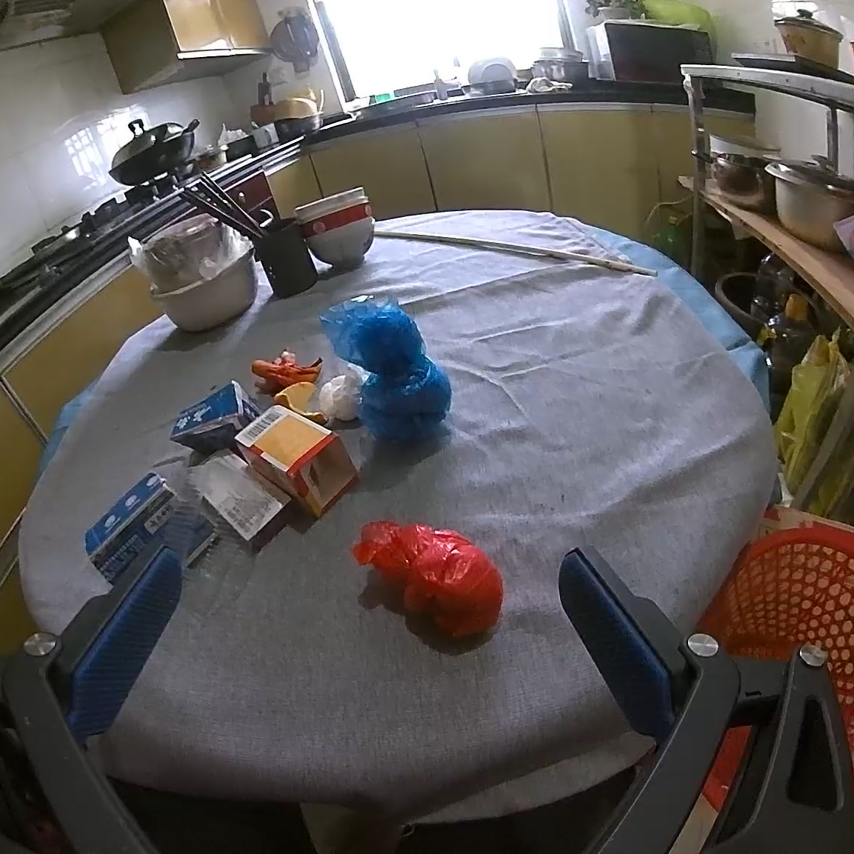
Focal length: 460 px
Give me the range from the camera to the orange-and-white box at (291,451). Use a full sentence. From the lens, the orange-and-white box at (291,451) is about 317 mm away.
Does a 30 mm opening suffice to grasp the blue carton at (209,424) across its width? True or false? False.
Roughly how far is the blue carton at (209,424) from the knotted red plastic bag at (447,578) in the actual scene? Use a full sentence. The distance from the blue carton at (209,424) to the knotted red plastic bag at (447,578) is 247 mm.
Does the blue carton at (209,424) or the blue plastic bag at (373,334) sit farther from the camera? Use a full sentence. Looking at the blue carton at (209,424) and the blue plastic bag at (373,334), the one further back is the blue carton.
